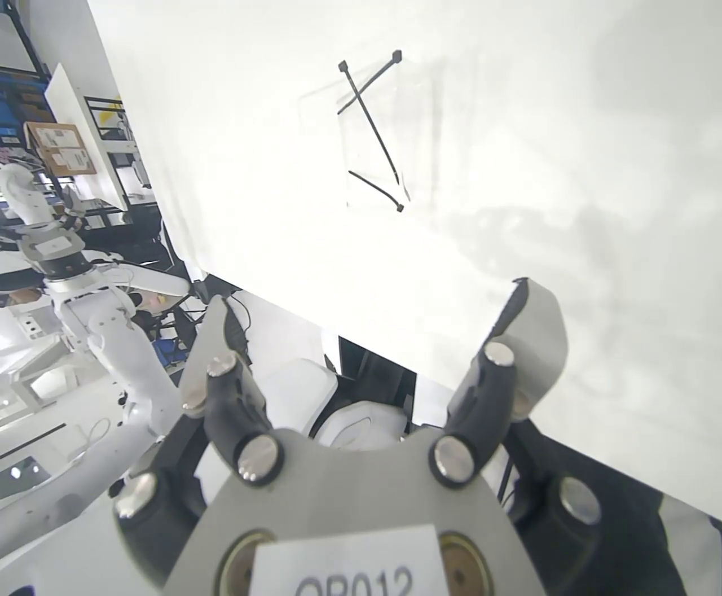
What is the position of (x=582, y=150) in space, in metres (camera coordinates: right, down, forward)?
(0.119, -0.073, 0.139)

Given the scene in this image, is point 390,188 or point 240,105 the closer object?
point 390,188

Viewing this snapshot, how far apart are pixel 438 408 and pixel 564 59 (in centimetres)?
74.5

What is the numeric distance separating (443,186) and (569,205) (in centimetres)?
7.8

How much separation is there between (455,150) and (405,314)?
146 millimetres

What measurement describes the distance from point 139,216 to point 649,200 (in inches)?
113.40

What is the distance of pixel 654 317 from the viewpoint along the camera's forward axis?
142mm

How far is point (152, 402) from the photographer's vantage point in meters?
0.60

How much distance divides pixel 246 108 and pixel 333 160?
0.492 feet

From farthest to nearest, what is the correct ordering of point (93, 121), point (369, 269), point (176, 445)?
point (93, 121) > point (369, 269) > point (176, 445)

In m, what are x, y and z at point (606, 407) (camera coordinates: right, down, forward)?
(0.163, 0.082, 0.171)

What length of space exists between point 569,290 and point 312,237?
0.804ft

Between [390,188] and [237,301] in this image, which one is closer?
[390,188]

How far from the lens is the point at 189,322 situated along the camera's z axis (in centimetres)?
233.4

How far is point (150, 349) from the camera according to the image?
0.58 m

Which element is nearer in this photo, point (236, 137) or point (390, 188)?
point (390, 188)

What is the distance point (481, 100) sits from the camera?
15.9 centimetres

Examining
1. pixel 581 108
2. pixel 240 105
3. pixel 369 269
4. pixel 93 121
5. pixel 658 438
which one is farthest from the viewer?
pixel 93 121

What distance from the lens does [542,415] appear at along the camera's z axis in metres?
0.20

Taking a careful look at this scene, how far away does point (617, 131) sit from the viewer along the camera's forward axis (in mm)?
129

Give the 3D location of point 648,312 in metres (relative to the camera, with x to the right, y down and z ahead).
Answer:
(0.160, 0.015, 0.143)

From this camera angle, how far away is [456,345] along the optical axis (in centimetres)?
22.9

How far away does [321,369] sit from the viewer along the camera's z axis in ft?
1.95
